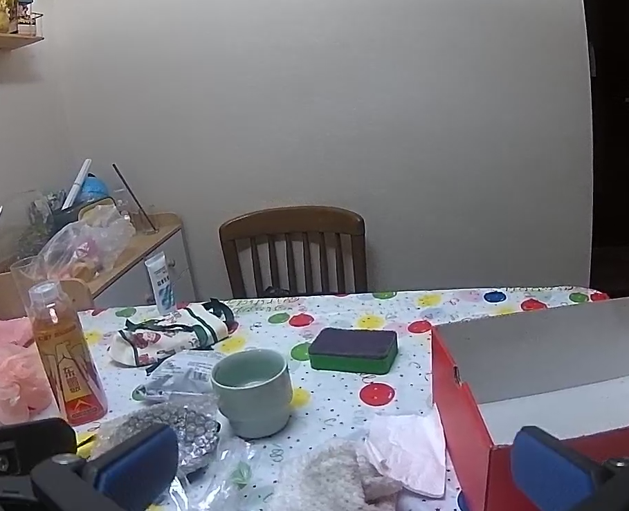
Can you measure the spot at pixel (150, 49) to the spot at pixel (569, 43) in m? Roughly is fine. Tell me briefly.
Estimated: 1.2 meters.
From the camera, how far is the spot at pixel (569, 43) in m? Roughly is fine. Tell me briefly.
I'd say 1.3 meters.
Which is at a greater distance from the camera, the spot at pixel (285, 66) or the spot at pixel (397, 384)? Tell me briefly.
The spot at pixel (285, 66) is further.
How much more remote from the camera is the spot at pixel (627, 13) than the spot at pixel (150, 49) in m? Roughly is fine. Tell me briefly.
1.0 meters more distance.
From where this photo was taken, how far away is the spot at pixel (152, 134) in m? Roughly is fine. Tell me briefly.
1.5 meters.
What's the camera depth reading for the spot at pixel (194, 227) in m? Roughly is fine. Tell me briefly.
Maybe 1.5 meters.
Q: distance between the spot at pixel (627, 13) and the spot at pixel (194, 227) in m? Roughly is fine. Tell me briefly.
About 2.8 meters apart.
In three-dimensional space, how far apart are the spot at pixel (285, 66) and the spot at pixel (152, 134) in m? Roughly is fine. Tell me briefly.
Close to 0.4 meters.
